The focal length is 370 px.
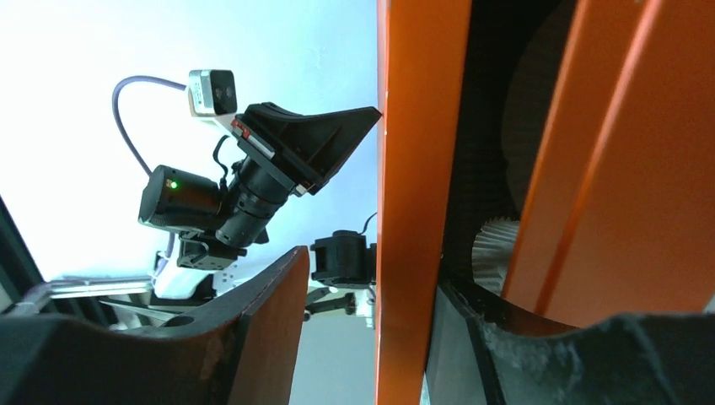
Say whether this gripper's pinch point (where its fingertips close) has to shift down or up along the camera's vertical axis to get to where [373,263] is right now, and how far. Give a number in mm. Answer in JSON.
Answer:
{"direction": "down", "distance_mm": 73}

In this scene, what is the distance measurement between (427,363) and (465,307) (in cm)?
4.1

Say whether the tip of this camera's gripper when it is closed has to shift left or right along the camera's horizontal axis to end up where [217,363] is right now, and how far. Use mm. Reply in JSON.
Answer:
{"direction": "left", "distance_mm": 22}

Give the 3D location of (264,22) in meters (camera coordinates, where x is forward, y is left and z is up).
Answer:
(0.689, 0.184, 0.351)

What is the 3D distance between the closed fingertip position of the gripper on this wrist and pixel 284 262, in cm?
3.7

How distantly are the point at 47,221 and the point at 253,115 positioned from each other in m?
0.855

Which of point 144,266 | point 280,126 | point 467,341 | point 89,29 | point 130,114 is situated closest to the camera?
point 467,341

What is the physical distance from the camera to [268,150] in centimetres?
33.4

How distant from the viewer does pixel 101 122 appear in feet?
2.506

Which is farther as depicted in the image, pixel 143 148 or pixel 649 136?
pixel 143 148

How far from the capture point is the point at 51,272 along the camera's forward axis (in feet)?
3.093

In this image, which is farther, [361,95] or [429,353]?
[361,95]

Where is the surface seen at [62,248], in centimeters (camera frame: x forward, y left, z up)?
(91.1, 75.4, -10.5)

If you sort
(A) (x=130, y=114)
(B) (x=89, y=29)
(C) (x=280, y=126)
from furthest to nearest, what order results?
(A) (x=130, y=114) → (B) (x=89, y=29) → (C) (x=280, y=126)

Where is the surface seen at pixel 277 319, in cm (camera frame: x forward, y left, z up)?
(9.6, 2.2, -3.0)

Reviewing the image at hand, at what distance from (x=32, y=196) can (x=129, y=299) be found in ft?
1.144

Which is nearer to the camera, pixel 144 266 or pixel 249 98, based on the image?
pixel 249 98

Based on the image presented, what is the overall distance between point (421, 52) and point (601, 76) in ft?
0.120

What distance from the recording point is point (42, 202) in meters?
0.846

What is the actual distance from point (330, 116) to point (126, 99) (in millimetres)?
624

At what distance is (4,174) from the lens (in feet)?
2.652

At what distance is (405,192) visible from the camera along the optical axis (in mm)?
94

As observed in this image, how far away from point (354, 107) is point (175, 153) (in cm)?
40.8

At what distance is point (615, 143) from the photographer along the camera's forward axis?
0.076 metres

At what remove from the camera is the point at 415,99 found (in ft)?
0.278

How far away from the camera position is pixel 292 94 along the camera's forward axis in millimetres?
757

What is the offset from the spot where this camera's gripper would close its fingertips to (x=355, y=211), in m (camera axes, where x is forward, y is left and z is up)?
(0.759, 0.013, 0.007)
